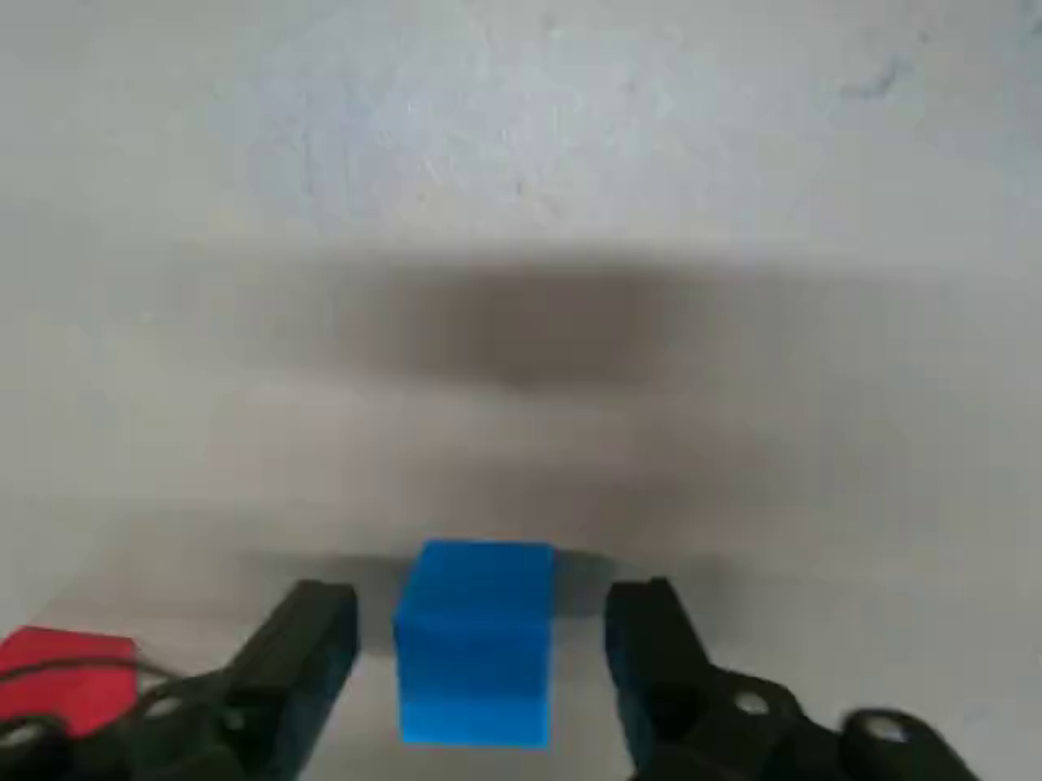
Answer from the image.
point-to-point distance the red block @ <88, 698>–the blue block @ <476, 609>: 11.7 cm
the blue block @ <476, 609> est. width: 3.4 cm
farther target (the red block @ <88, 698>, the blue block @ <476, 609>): the red block
